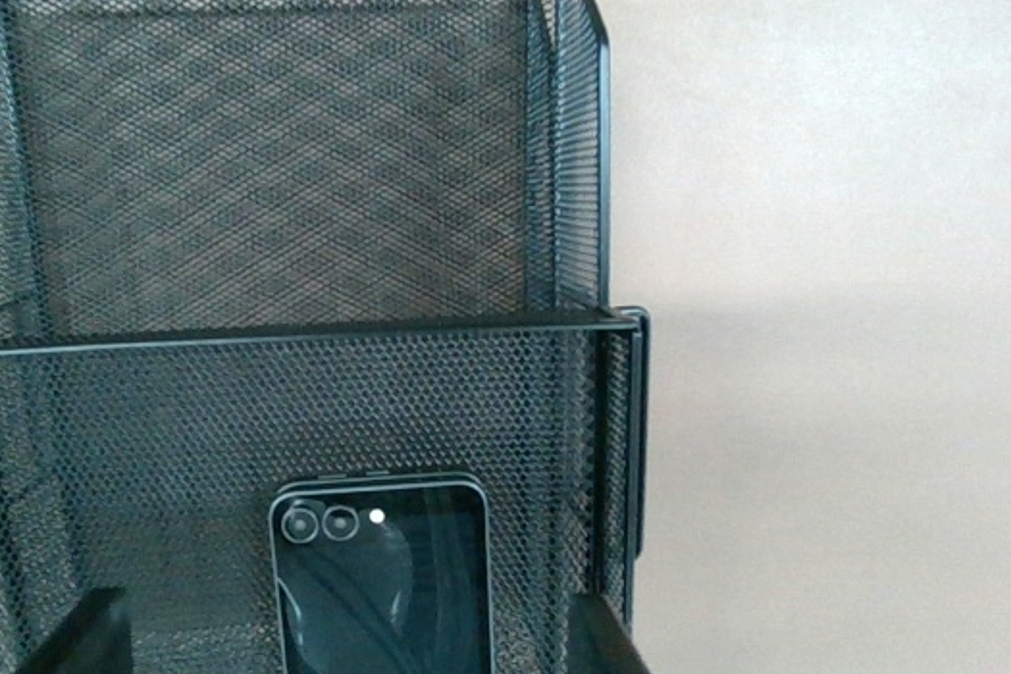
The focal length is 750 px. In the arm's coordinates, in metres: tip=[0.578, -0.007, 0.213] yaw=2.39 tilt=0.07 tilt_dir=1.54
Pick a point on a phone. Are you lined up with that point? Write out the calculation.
Phone: pixel (382, 557)
Spot straight below the gripper: (358, 482)
Gap right in the image ≈ 0.007 m
Gap up in the image ≈ -0.026 m
Image right, in the arm's axes = (cos(yaw), sin(yaw)) = (cos(2.39), sin(2.39)) = (-0.731, 0.683)
Image up, in the arm's axes = (-sin(yaw), cos(yaw)) = (-0.683, -0.731)
Move = gap right * image right + gap up * image up = 0.007 * (-0.731, 0.683) + (-0.026) * (-0.683, -0.731) = (0.013, 0.024) m
New position = tip + move = (0.578, -0.007) + (0.013, 0.024) = (0.591, 0.017) m
Distance to move = sqrt(0.013^2 + 0.024^2) = 0.027 m
Lined up (within 0.02 m)? 0.027 >= 0.02, so no
